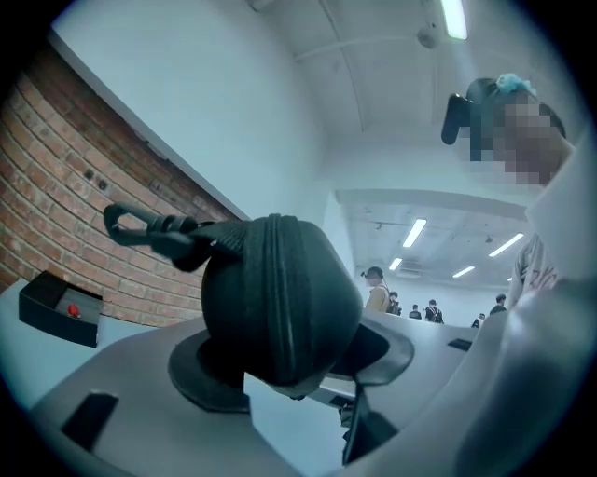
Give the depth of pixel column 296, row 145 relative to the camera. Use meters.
1.111 m

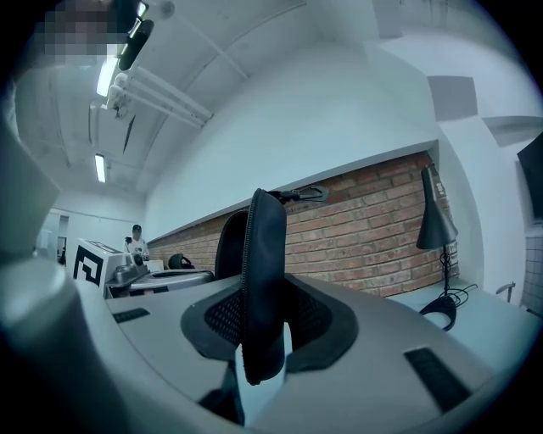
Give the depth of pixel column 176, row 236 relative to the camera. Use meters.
1.545 m

